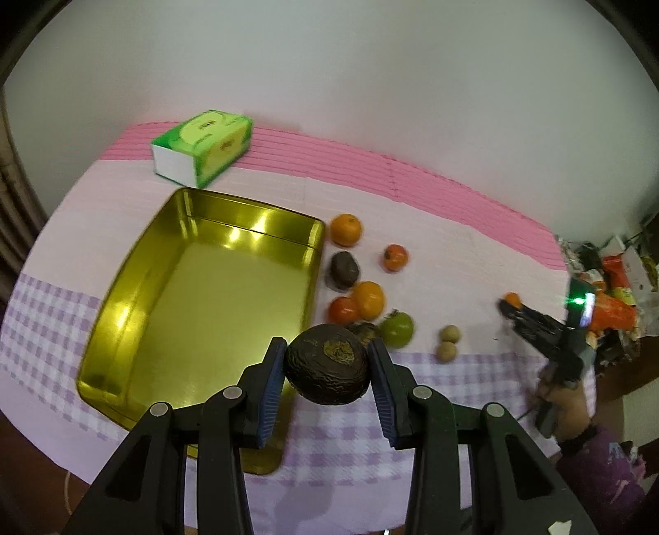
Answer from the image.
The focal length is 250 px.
Could you check if the spot at (173, 161) is closer to the camera than 39 centimeters? Return JSON.
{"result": true}
Camera-to-spot at (472, 215) range in cm? Return JSON.
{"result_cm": 45}
From the camera, how far is the spot at (437, 119) in cm? Return JSON.
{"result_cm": 39}
